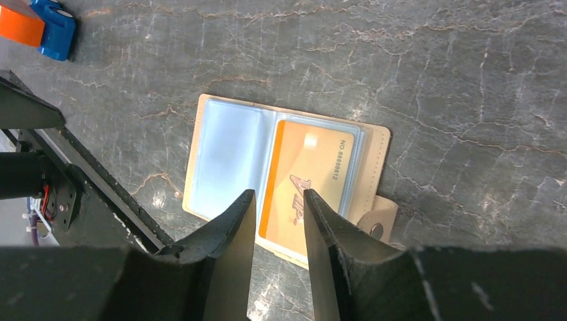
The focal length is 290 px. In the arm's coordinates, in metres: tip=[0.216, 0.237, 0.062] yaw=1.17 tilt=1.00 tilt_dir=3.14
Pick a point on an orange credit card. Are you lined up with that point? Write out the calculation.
Orange credit card: at (311, 153)
Where the gripper would land if lowered straight down: (321, 187)
Gap right in the picture ≈ -0.003 m
Gap up in the picture ≈ 0.023 m
Picture right, in the arm's axes = (cos(yaw), sin(yaw)) = (cos(1.17), sin(1.17)) = (0.390, 0.921)
Picture up, in the arm's axes = (-sin(yaw), cos(yaw)) = (-0.921, 0.390)
Move = gap right · picture right + gap up · picture up = -0.003 · (0.390, 0.921) + 0.023 · (-0.921, 0.390) = (-0.022, 0.006) m
Target = tip + move = (0.216, 0.237) + (-0.022, 0.006) = (0.194, 0.243) m
Length of the move = √((-0.022)² + 0.006²) = 0.023 m
Lined up (within 0.02 m)? 0.023 ≥ 0.02, so no
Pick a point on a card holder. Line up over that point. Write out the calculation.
Card holder: at (261, 143)
Where the gripper would land if lowered straight down: (321, 187)
Gap right in the picture ≈ -0.043 m
Gap up in the picture ≈ 0.031 m
Picture right, in the arm's axes = (cos(yaw), sin(yaw)) = (cos(1.17), sin(1.17)) = (0.390, 0.921)
Picture up, in the arm's axes = (-sin(yaw), cos(yaw)) = (-0.921, 0.390)
Move = gap right · picture right + gap up · picture up = -0.043 · (0.390, 0.921) + 0.031 · (-0.921, 0.390) = (-0.045, -0.028) m
Target = tip + move = (0.216, 0.237) + (-0.045, -0.028) = (0.171, 0.209) m
Length of the move = √((-0.045)² + (-0.028)²) = 0.053 m
Already lined up (within 0.02 m)? 0.053 ≥ 0.02, so no
